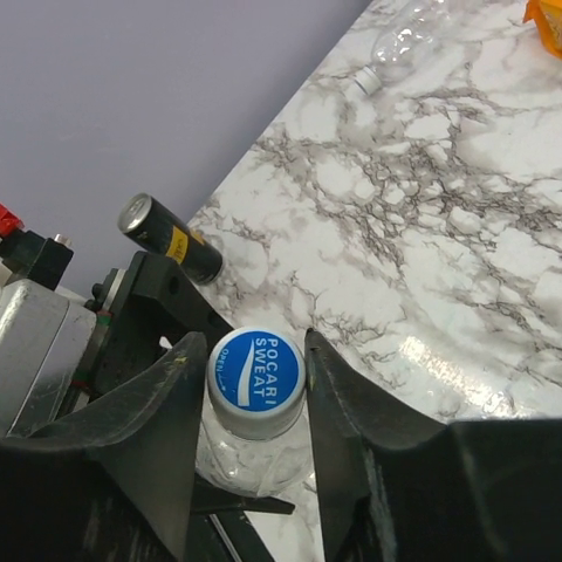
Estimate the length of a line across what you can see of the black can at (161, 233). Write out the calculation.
True size ~ 15.0 cm
Edge pixels: (125, 206), (217, 275)
Apparent size = sqrt((217 - 125)**2 + (275 - 206)**2) = 115 px
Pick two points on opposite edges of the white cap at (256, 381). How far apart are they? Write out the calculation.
True size ~ 3.3 cm
Edge pixels: (256, 328), (256, 439)
Apparent size = 439 - 328 = 111 px
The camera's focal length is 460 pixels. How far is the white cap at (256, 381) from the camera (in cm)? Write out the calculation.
Distance = focal length * true size / apparent size = 460 * 3.3 / 111 = 13.7 cm
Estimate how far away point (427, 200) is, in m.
0.497
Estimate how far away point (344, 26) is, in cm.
75.4
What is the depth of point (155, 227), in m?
0.537
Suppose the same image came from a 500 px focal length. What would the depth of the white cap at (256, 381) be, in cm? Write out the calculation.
Distance = focal length * true size / apparent size = 500 * 3.3 / 111 = 14.9 cm
